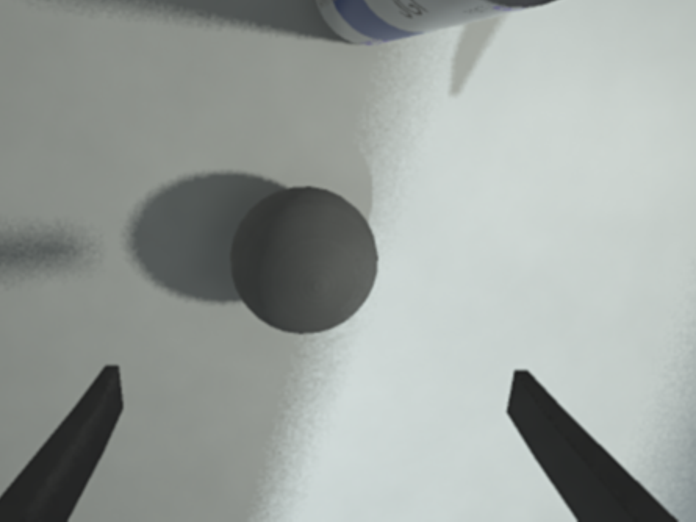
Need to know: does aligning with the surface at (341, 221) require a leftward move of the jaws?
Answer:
no
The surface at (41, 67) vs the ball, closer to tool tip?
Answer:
I'd say the ball.
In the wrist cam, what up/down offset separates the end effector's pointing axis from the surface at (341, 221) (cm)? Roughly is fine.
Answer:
The surface at (341, 221) is 2 cm up.
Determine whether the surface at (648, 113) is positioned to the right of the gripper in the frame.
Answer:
yes
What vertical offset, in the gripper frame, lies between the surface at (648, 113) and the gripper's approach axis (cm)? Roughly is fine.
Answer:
Roughly 6 cm up.
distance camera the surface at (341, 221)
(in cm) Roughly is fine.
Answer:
Looks like 22 cm.
